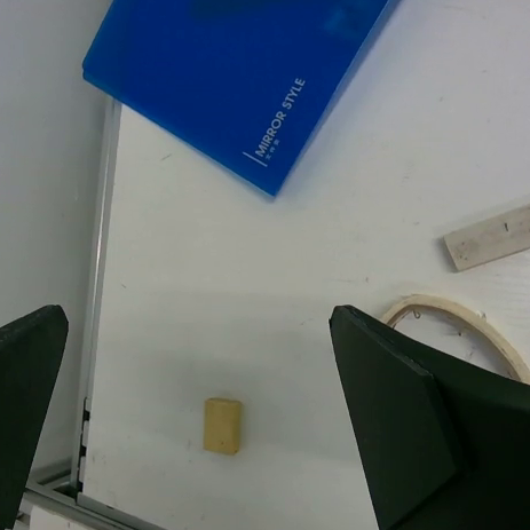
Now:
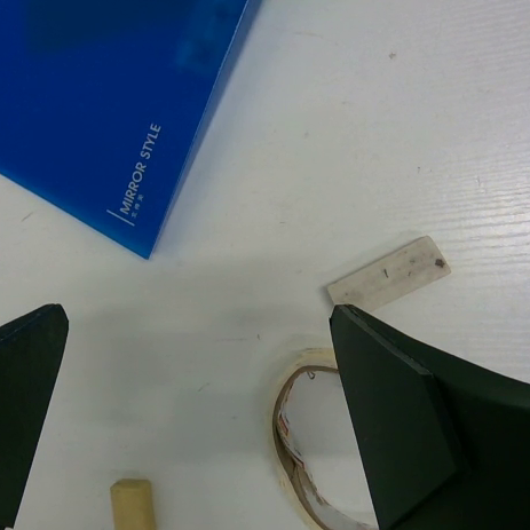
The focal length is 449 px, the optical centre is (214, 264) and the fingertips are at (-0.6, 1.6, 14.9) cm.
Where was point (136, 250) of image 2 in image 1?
[265, 188]
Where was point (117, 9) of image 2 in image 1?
out of view
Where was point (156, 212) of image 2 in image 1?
[288, 157]
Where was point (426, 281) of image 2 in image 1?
out of view
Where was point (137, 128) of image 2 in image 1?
[282, 82]
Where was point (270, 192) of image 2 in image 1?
[398, 149]
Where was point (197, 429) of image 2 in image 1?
[295, 359]
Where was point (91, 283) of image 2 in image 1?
[214, 218]
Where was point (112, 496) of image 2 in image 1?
[206, 408]
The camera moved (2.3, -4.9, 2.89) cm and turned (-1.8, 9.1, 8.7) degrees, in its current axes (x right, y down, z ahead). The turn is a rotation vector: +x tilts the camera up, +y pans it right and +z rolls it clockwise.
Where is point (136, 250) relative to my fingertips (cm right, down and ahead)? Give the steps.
Same point in image 1: (265, 188)
Lens distortion: small
Corrected for the turn = (265, 188) rotated by (1.8, -9.1, -8.7) degrees = (181, 172)
Disparity in y = 172 - 250 = -78 px
Pixels from centre = 172 - 264 = -92 px
Depth = (focal length * move down - pixels from centre * move ahead) / disparity = (449 * (-4.9) - (-92) * 2.89) / (-78) = (-2200.1 - (-265.88)) / (-78) = -1934.22 / (-78) = 24.8 cm
Right of the camera = (x - centre x) * depth / focal length = (136 - 214) * 24.8 / 449 = -4.3 cm
Down from the camera = (y - centre y) * depth / focal length = (250 - 264) * 24.8 / 449 = -0.8 cm
Offset = (right, down, depth) - fingertips = (-4.3, -0.8, 24.8) - (-0.6, 1.6, 14.9) = (-3.7, -2.4, 9.9) cm
Is that point where the fingertips would close? no
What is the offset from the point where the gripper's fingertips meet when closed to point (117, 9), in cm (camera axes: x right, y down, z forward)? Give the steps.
Same point in image 1: out of view, so can't triangulate
Depth ≈ 26.2 cm
Right of the camera ≈ -5.8 cm
Down from the camera ≈ -15.1 cm
Offset = (right, down, depth) - fingertips = (-5.8, -15.1, 26.2) - (-0.6, 1.6, 14.9) = (-5.2, -16.7, 11.3) cm
Is that point where the fingertips would close? no
